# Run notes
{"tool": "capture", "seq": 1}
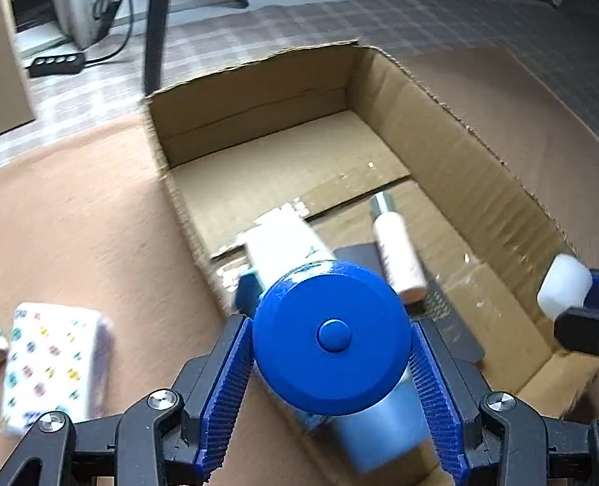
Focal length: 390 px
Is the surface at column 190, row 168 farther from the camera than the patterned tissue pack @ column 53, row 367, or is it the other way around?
the surface at column 190, row 168
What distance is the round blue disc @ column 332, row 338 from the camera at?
11.2 centimeters
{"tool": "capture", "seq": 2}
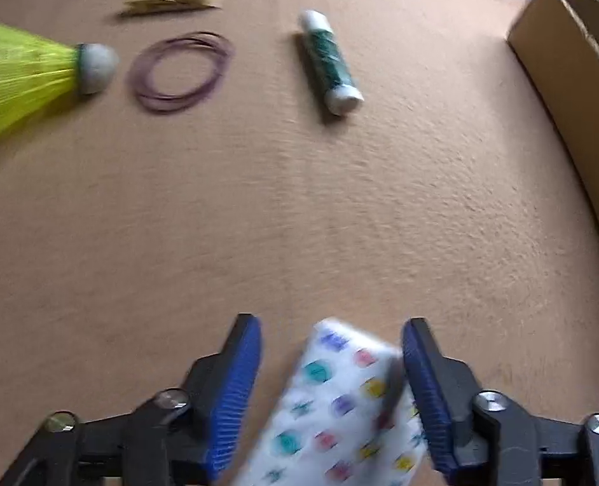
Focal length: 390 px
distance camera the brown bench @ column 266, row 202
16.8 centimeters
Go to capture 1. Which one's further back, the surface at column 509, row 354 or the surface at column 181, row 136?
the surface at column 181, row 136
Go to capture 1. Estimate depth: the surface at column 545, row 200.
28.2 centimeters
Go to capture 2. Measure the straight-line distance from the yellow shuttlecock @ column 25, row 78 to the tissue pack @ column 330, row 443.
19.7 centimeters
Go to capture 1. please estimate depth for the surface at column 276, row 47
35.7 centimeters
